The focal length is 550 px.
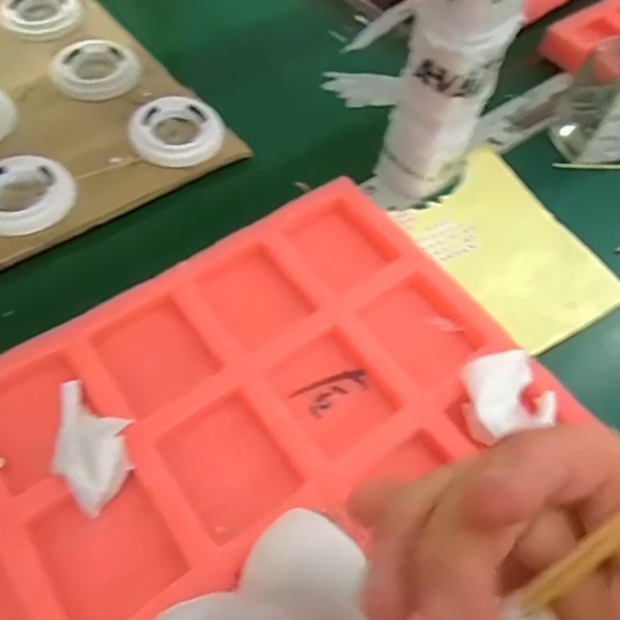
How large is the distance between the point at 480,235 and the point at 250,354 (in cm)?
20.6

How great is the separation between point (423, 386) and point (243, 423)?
10.4cm

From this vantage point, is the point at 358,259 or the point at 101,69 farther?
the point at 101,69

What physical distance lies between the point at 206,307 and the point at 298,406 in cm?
8.3

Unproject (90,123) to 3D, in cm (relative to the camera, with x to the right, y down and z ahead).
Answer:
(-17.8, -15.1, 44.5)

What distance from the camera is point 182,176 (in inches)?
16.74

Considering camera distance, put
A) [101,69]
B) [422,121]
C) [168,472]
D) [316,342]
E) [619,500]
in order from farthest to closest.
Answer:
1. [101,69]
2. [422,121]
3. [316,342]
4. [168,472]
5. [619,500]

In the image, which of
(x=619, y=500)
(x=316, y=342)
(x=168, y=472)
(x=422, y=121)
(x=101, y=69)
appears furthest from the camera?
(x=101, y=69)

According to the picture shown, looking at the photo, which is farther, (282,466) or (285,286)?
(285,286)

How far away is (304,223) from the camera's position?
372 millimetres

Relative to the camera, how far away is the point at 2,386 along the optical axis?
12.08 inches

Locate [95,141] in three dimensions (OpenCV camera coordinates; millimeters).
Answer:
(-171, -134, 436)

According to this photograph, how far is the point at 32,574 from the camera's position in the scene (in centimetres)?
25.4

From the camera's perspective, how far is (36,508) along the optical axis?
0.27 metres

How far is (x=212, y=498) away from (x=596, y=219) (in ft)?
1.40

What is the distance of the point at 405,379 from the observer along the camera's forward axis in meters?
0.32

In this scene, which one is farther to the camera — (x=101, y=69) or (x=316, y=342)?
(x=101, y=69)

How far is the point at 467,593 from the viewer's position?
0.10 metres

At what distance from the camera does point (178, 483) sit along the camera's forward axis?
0.28m

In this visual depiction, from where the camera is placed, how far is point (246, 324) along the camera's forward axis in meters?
0.33

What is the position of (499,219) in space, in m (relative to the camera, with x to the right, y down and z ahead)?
(0.146, -0.070, 0.420)

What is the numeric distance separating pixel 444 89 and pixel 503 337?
0.526 feet

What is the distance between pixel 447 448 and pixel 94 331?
0.21 meters
